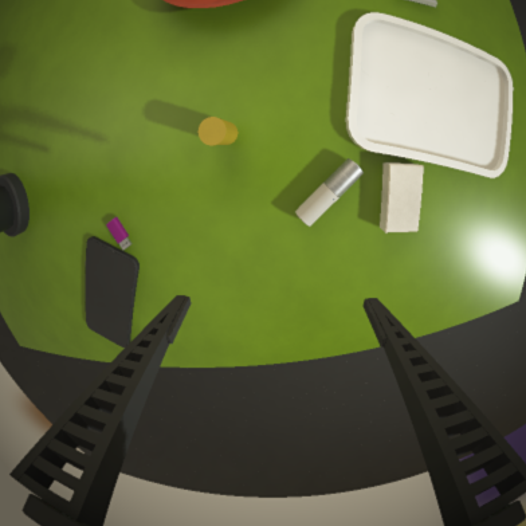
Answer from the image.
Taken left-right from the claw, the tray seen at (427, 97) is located 136 mm right.
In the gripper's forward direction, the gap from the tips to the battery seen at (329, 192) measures 119 mm.
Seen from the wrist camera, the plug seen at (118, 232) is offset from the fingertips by 165 mm left.
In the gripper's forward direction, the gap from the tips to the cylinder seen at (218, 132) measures 94 mm.
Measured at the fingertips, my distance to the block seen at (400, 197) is 160 mm.
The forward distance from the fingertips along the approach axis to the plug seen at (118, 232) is 133 mm.
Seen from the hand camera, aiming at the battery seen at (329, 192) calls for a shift up.
